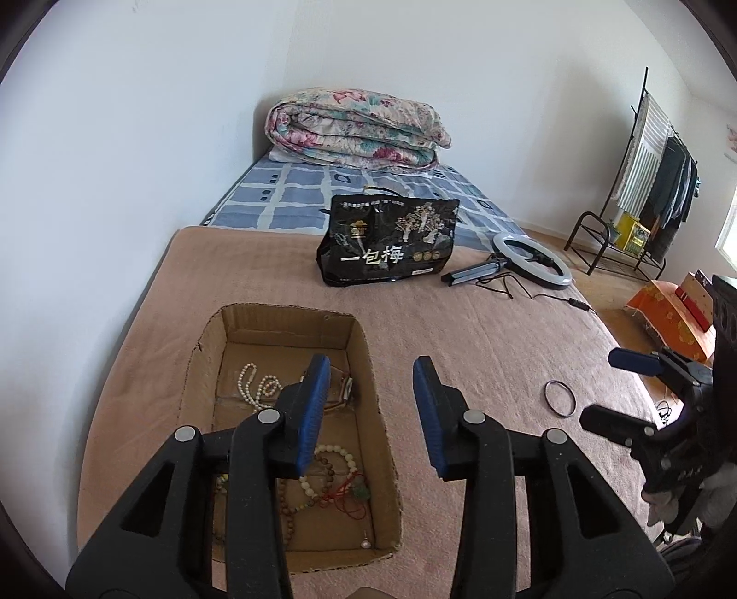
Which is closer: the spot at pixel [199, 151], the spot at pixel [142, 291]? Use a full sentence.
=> Comparing how far the spot at pixel [199, 151] and the spot at pixel [142, 291] are from the camera, the nearer is the spot at pixel [142, 291].
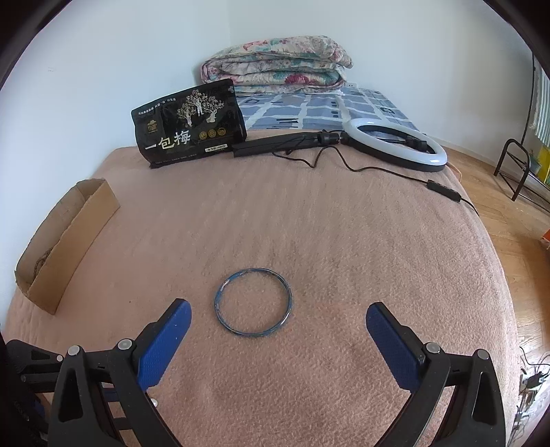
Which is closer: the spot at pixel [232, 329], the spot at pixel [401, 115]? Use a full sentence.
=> Comparing how far the spot at pixel [232, 329] and the spot at pixel [401, 115] are from the camera, the nearer is the spot at pixel [232, 329].
